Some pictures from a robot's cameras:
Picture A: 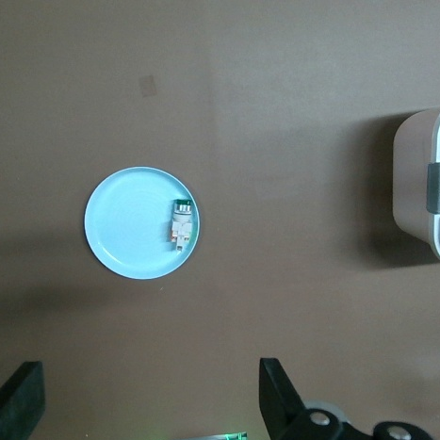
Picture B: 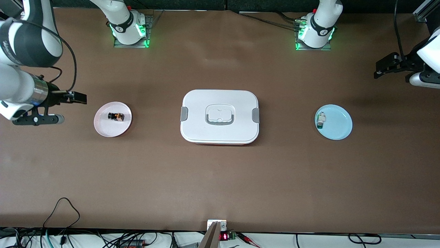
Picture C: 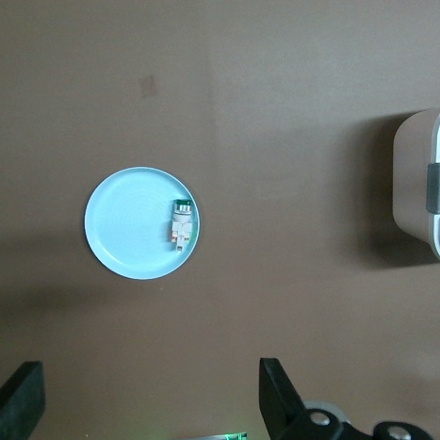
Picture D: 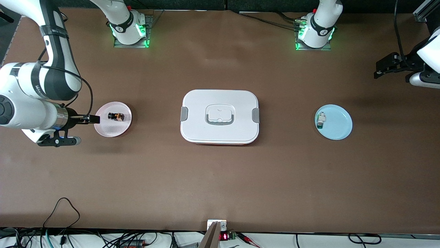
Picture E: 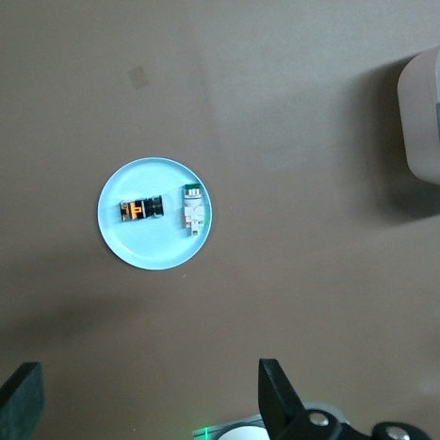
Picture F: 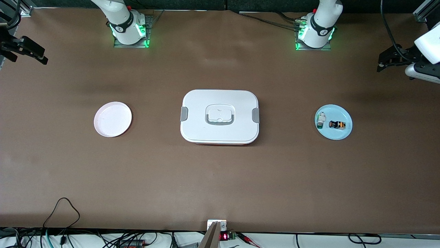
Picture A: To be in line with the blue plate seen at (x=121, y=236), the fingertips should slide 80 mm left.
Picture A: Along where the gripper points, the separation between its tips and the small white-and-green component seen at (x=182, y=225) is 410 mm.
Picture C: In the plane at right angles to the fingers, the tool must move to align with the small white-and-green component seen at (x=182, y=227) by 19 mm right and 30 mm up.
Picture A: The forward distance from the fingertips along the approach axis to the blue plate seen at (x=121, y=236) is 440 mm.
